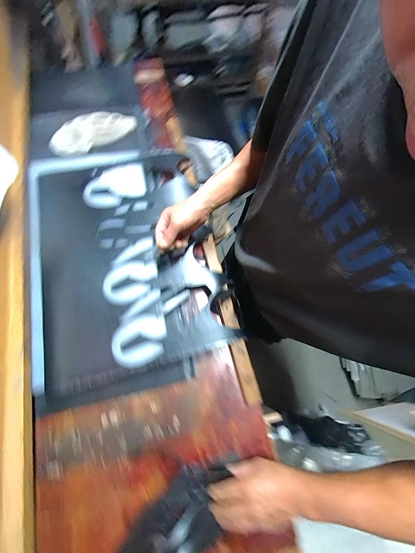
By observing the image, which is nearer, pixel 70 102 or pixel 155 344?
pixel 155 344

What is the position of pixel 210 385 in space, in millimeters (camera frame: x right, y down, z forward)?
(8, 245, 488)

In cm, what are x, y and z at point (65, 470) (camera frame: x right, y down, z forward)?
(-27.8, 38.1, 42.7)

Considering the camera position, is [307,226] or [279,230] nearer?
[307,226]

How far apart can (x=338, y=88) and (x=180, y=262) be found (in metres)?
0.409

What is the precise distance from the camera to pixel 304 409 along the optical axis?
4.023 ft

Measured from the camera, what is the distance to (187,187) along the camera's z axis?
646mm

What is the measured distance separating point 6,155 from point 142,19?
2050mm

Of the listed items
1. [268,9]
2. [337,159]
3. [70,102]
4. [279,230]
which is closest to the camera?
[337,159]

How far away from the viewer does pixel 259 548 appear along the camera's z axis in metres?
0.407

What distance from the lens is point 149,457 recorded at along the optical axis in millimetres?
438

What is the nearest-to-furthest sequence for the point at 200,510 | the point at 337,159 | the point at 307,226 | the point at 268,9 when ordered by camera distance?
the point at 337,159, the point at 307,226, the point at 200,510, the point at 268,9

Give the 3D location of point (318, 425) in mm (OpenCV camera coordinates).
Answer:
(547, 733, 1064)

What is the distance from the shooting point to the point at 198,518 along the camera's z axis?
0.386 m

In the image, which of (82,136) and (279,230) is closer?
(279,230)

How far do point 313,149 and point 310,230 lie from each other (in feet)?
0.281

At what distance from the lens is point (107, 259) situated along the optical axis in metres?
0.541

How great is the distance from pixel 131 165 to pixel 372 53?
628 mm

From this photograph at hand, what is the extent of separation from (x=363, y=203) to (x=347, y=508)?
0.405 metres

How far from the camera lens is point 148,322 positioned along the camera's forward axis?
489mm

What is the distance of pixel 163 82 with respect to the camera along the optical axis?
83.5 cm

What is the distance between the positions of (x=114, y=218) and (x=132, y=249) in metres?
0.108

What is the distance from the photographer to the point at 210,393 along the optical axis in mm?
485
